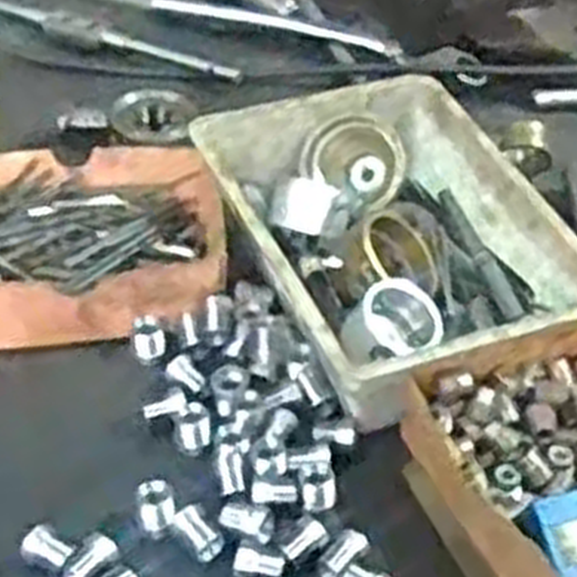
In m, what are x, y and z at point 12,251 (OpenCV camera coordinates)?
(-0.162, -0.022, 0.707)

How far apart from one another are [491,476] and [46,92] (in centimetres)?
47.7

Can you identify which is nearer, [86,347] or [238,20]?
[86,347]

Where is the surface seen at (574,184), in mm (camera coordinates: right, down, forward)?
(198, -72, 793)

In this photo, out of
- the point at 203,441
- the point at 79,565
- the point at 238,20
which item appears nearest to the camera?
the point at 79,565

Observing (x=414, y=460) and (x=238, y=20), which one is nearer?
(x=414, y=460)

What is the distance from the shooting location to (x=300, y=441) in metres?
0.62

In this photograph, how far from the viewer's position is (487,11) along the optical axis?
3.137ft

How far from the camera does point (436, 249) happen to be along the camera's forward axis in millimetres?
728

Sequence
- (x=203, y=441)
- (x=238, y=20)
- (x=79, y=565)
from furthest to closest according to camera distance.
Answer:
(x=238, y=20)
(x=203, y=441)
(x=79, y=565)

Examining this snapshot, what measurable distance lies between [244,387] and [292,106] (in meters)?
0.21

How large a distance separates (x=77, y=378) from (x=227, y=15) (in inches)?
16.87

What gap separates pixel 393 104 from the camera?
799mm

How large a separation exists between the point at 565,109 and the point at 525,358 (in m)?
0.31

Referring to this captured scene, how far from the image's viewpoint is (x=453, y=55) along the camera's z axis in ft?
3.00

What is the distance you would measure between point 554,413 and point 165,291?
226mm

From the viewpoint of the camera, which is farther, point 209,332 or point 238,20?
point 238,20

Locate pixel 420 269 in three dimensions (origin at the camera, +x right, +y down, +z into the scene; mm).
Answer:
(80, -12, 704)

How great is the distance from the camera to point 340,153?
769 millimetres

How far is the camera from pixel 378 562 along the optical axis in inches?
22.23

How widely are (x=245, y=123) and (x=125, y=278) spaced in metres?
0.15

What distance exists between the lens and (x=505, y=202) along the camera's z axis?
714mm

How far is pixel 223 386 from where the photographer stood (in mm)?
652
